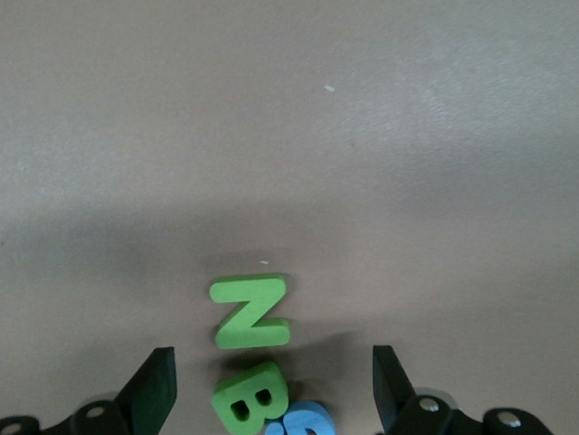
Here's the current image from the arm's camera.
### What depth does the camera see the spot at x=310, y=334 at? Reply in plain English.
Its depth is about 6.8 in.

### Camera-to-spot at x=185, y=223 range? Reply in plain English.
Somewhere near 6.6 in.

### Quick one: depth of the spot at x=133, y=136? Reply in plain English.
I'd estimate 6.4 in.

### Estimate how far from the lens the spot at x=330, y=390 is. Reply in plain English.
I'd say 6.9 in.

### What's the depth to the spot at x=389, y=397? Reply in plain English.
Around 4.7 in.

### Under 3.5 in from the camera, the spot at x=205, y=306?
no

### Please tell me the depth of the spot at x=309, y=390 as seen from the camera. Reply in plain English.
Roughly 6.9 in.

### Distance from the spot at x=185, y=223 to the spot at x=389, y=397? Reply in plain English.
I get 4.1 in.

